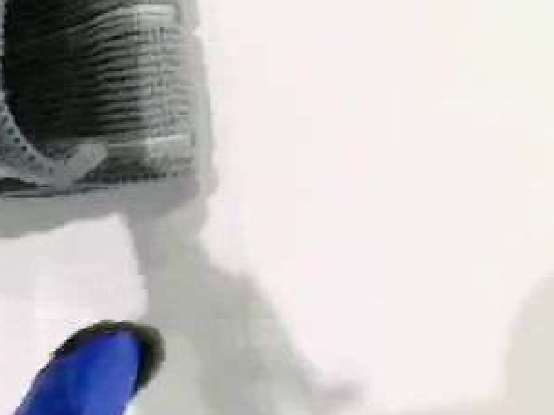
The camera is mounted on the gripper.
I'd like the distance from the camera to the spot at pixel (215,55). (Unit: cm)
18.8

How far does the spot at pixel (157,115) lie from the point of view of this shot in cm?
18.1

Looking at this photo, what's the depth of the spot at pixel (429,334) in cm?
18.4

Estimate, in the real 3D scene, the distance from the spot at pixel (133,139) to the spot at pixel (190,172). (Unit: cm)
1.9

